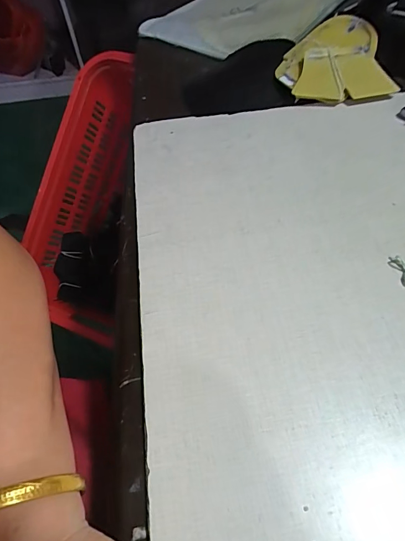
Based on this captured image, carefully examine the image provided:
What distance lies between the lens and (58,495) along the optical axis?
16.5cm

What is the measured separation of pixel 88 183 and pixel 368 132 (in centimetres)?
66.5

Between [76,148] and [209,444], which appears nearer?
[209,444]

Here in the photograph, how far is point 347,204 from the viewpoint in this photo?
0.343 m

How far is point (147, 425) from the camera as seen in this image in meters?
0.238

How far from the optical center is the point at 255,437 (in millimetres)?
232

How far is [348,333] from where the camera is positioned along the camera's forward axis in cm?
26.8

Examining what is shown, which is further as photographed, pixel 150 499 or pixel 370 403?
pixel 370 403

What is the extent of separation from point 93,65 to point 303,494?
0.826 m

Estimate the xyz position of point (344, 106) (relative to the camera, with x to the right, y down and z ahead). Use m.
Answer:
(0.161, -0.185, 0.418)

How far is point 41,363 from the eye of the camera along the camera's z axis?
212 millimetres

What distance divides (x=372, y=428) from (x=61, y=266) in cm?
77.6

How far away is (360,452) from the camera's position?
0.730 feet

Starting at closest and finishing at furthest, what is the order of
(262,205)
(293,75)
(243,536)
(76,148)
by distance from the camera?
1. (243,536)
2. (262,205)
3. (293,75)
4. (76,148)

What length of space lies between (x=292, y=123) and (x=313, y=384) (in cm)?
29.4

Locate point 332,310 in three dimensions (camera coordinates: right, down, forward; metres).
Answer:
(0.099, 0.031, 0.280)

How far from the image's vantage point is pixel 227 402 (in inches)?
9.66

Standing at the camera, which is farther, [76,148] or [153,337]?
[76,148]

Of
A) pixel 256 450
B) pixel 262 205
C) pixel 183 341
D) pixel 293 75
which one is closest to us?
pixel 256 450

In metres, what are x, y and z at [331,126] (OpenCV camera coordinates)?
(0.142, -0.158, 0.405)

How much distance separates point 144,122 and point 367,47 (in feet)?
0.887

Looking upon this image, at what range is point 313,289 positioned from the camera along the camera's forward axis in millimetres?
291

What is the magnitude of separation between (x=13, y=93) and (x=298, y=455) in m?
2.030
